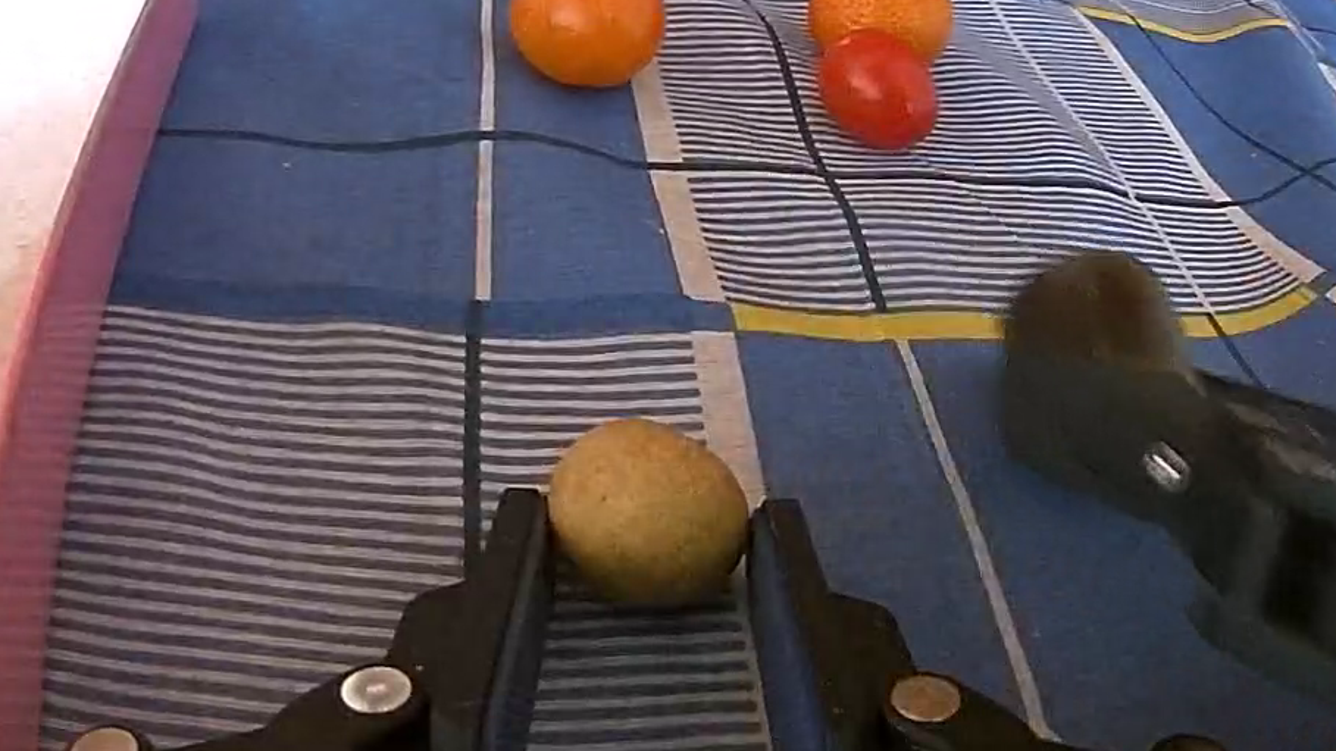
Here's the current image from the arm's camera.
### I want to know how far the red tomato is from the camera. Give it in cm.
20.6

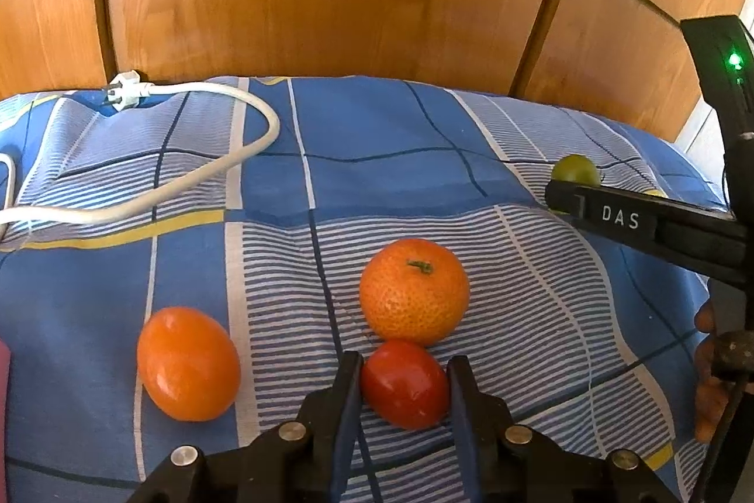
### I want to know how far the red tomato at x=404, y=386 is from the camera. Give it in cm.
10.4

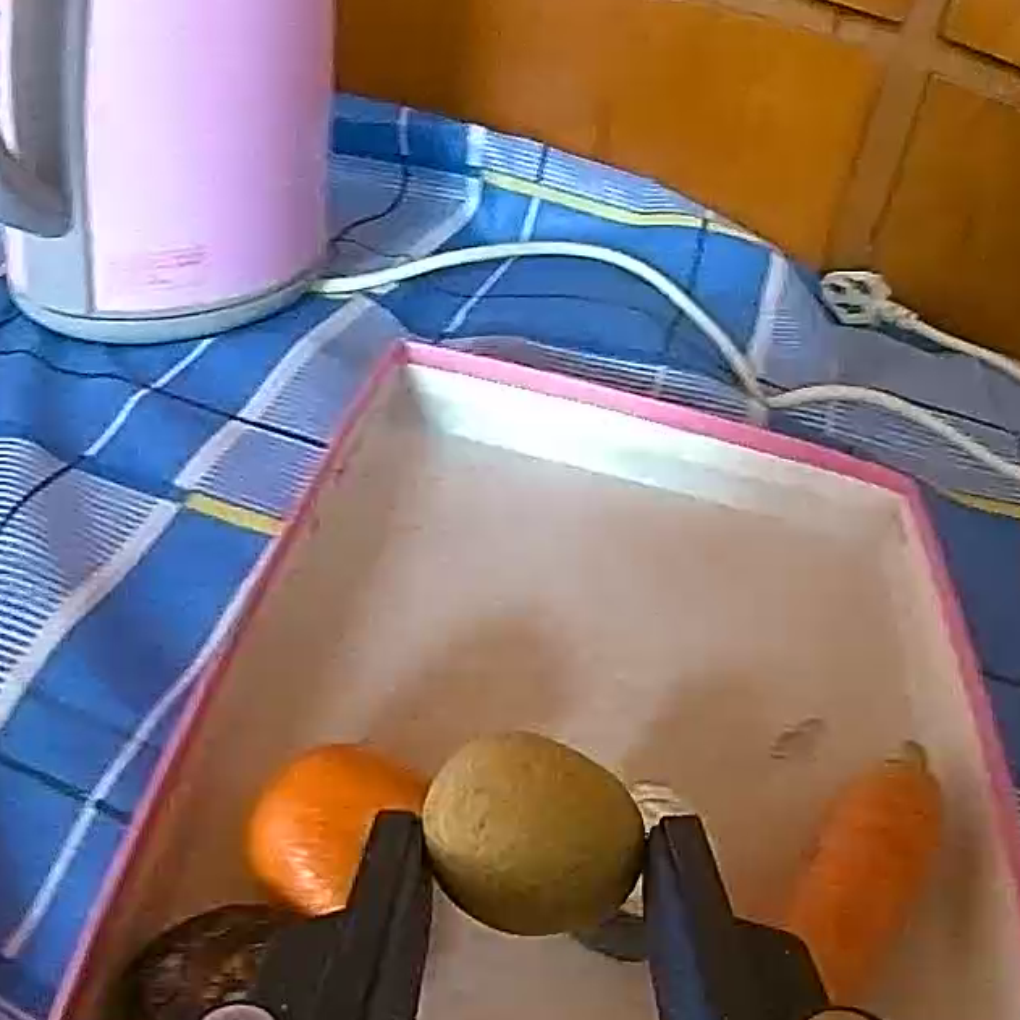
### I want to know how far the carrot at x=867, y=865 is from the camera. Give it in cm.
20.4

